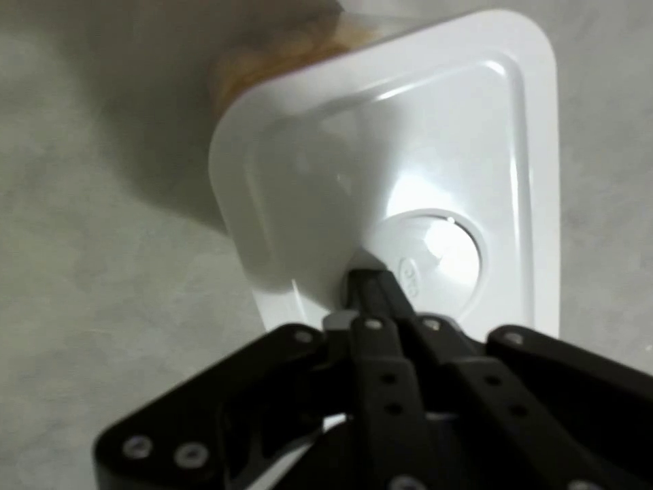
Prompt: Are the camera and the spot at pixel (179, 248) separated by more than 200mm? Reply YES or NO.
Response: YES

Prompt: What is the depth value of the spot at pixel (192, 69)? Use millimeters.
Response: 280mm from the camera.

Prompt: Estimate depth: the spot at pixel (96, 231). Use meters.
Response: I'd say 0.311m.

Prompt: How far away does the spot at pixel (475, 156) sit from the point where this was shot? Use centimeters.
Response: 16.4cm.

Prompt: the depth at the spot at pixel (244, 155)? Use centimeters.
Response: About 15.0cm from the camera.

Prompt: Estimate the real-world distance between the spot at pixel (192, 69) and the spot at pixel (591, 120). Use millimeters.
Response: About 269mm, straight-line.

